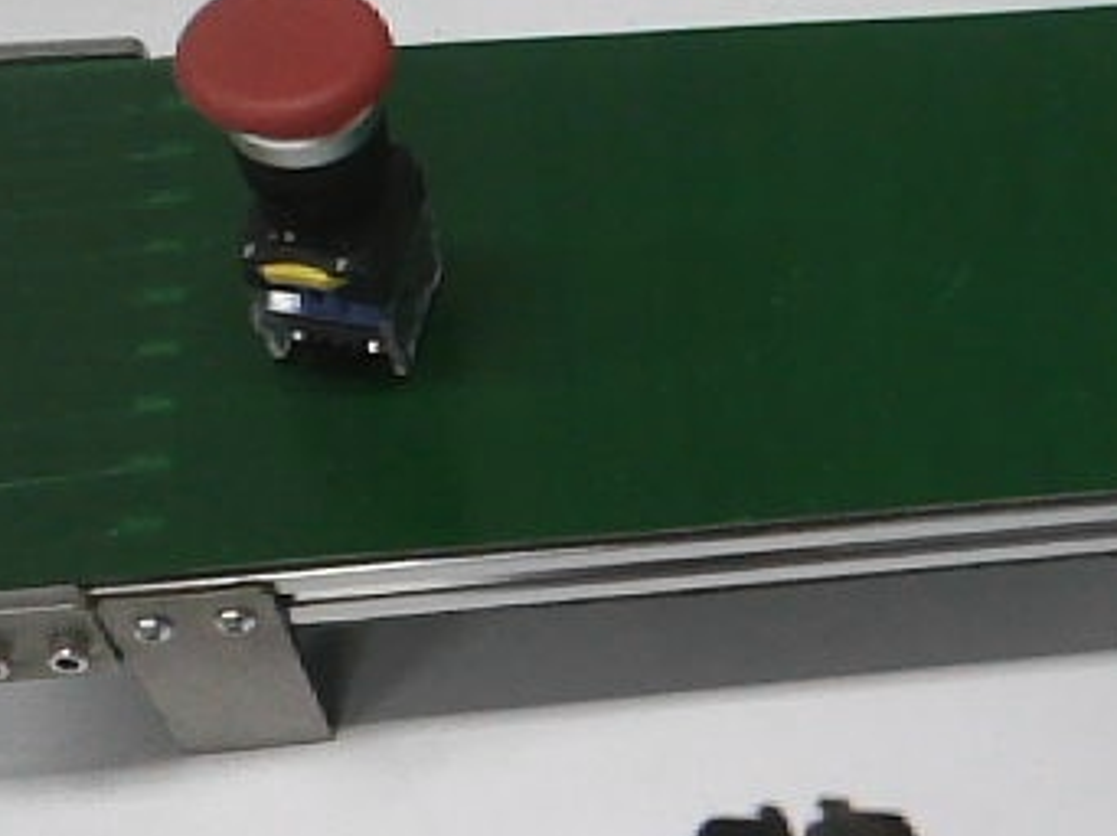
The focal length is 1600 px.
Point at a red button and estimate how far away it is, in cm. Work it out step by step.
Location: (285, 57)
Opposite edges: (178, 58), (393, 58)
Size in the image = 393 - 178 = 215 px
Actual size ≈ 3.7 cm
Depth = focal length · actual size / size in the image = 1600 · 3.7 / 215 = 27.5 cm
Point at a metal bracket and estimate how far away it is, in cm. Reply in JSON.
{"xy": [213, 658], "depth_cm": 33.1}
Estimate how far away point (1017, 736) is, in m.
0.379
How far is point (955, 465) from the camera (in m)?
0.334
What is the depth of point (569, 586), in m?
0.329
